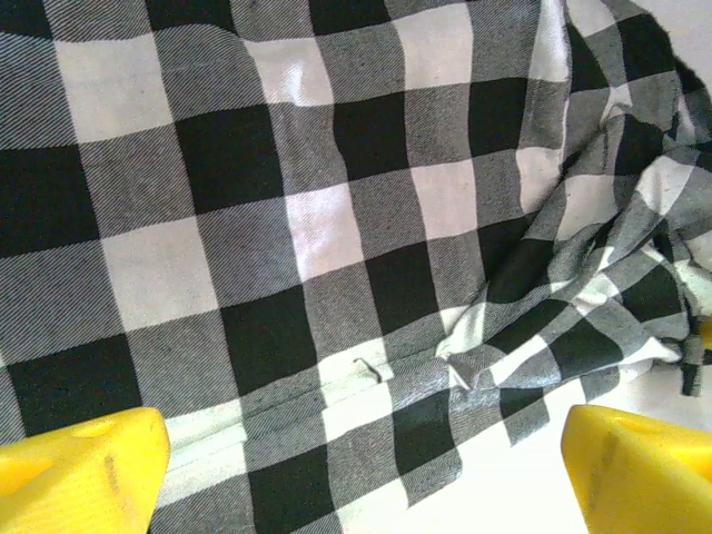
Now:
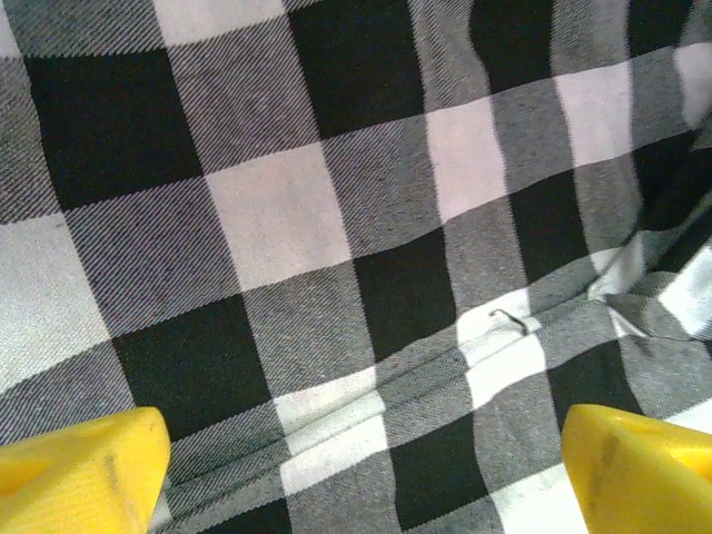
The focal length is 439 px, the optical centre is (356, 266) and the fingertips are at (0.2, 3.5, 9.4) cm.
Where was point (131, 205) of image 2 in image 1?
[36, 260]
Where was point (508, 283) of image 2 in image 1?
[366, 332]
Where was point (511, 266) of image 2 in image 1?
[368, 319]
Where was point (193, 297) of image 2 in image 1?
[80, 335]
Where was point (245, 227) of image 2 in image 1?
[129, 280]
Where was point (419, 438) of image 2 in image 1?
[275, 465]
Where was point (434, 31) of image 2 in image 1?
[293, 135]
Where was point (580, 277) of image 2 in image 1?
[430, 331]
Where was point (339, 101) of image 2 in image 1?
[212, 186]
